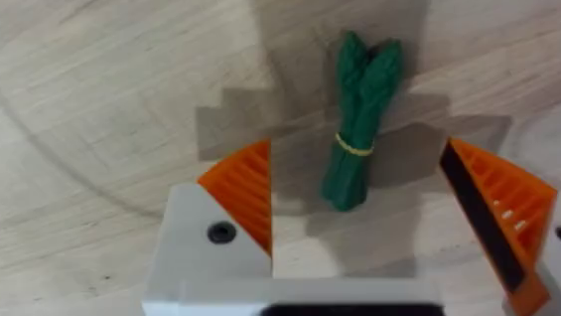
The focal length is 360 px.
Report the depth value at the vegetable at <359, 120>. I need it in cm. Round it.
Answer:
It's roughly 19 centimetres from the lens.
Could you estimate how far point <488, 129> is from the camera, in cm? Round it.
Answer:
21 centimetres.
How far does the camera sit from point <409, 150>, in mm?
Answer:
That's 213 millimetres.
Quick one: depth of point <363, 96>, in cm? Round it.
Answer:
That's 18 centimetres.
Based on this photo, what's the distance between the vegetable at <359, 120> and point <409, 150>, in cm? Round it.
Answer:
My estimate is 5 centimetres.
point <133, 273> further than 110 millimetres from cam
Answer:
Yes.
